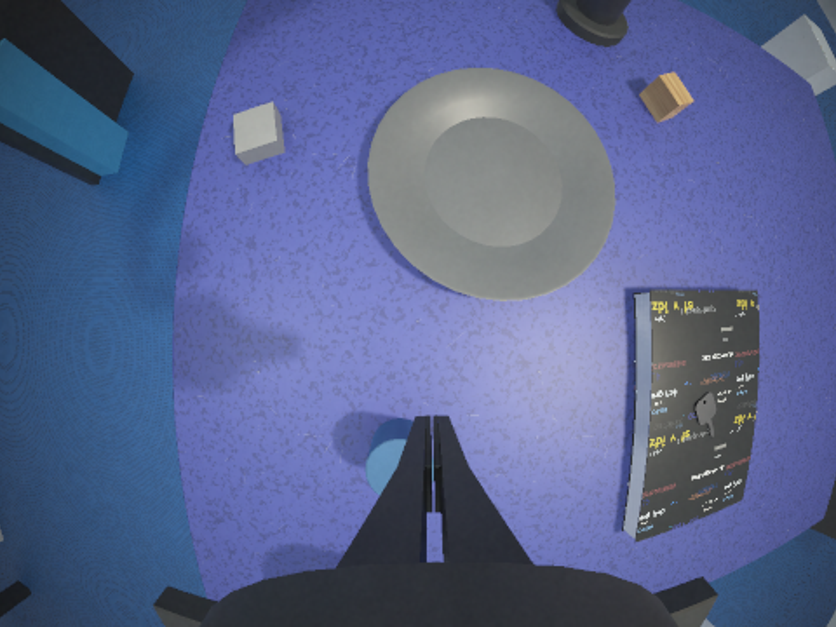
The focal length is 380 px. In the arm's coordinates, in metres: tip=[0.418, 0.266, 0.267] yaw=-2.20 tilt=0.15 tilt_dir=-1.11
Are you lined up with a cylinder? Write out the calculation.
Cylinder: pixel (387, 451)
Where the gripper would land: (416, 374)
Error right in the picture ~ -0.022 m
Error up in the picture ~ -0.046 m
Picture right, in the arm's axes = (cos(yaw), sin(yaw)) = (cos(-2.20), sin(-2.20)) = (-0.589, -0.808)
Picture up, in the arm's axes = (-sin(yaw), cos(yaw)) = (0.808, -0.589)
Move = error right * picture right + error up * picture up = -0.022 * (-0.589, -0.808) + (-0.046) * (0.808, -0.589) = (-0.024, 0.045) m
Target = tip + move = (0.418, 0.266) + (-0.024, 0.045) = (0.394, 0.311) m
Distance to move = sqrt((-0.024)**2 + 0.045**2) = 0.051 m
Lined up (within 0.02 m)? 0.051 >= 0.02, so no
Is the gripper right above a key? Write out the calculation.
Key: pixel (706, 411)
Where the gripper would land: (416, 374)
Error right in the picture ~ 0.280 m
Error up in the picture ~ -0.051 m
Picture right, in the arm's axes = (cos(yaw), sin(yaw)) = (cos(-2.20), sin(-2.20)) = (-0.589, -0.808)
Picture up, in the arm's axes = (-sin(yaw), cos(yaw)) = (0.808, -0.589)
Move = error right * picture right + error up * picture up = 0.280 * (-0.589, -0.808) + (-0.051) * (0.808, -0.589) = (-0.206, -0.196) m
Target = tip + move = (0.418, 0.266) + (-0.206, -0.196) = (0.212, 0.070) m
Distance to move = sqrt((-0.206)**2 + (-0.196)**2) = 0.284 m
Lined up (within 0.02 m)? 0.284 >= 0.02, so no
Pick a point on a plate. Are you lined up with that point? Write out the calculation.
Plate: pixel (492, 183)
Where the gripper would land: (416, 374)
Error right in the picture ~ 0.067 m
Error up in the picture ~ 0.161 m
Picture right, in the arm's axes = (cos(yaw), sin(yaw)) = (cos(-2.20), sin(-2.20)) = (-0.589, -0.808)
Picture up, in the arm's axes = (-sin(yaw), cos(yaw)) = (0.808, -0.589)
Move = error right * picture right + error up * picture up = 0.067 * (-0.589, -0.808) + 0.161 * (0.808, -0.589) = (0.091, -0.149) m
Target = tip + move = (0.418, 0.266) + (0.091, -0.149) = (0.509, 0.117) m
Distance to move = sqrt(0.091**2 + (-0.149)**2) = 0.175 m
Lined up (within 0.02 m)? 0.175 >= 0.02, so no
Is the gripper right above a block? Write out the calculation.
Block: pixel (258, 133)
Where the gripper would land: (416, 374)
Error right in the picture ~ -0.136 m
Error up in the picture ~ 0.205 m
Picture right, in the arm's axes = (cos(yaw), sin(yaw)) = (cos(-2.20), sin(-2.20)) = (-0.589, -0.808)
Picture up, in the arm's axes = (-sin(yaw), cos(yaw)) = (0.808, -0.589)
Move = error right * picture right + error up * picture up = -0.136 * (-0.589, -0.808) + 0.205 * (0.808, -0.589) = (0.246, -0.011) m
Target = tip + move = (0.418, 0.266) + (0.246, -0.011) = (0.664, 0.255) m
Distance to move = sqrt(0.246**2 + (-0.011)**2) = 0.246 m
Lined up (within 0.02 m)? 0.246 >= 0.02, so no
